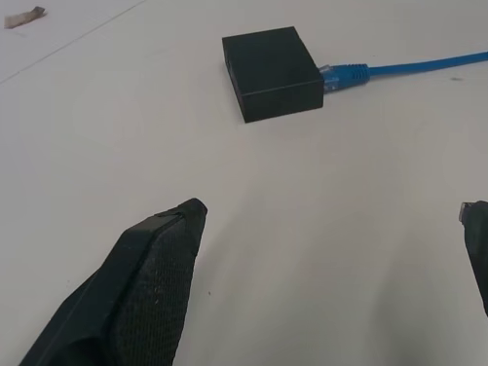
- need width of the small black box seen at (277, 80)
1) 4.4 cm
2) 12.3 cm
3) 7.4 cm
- 1)
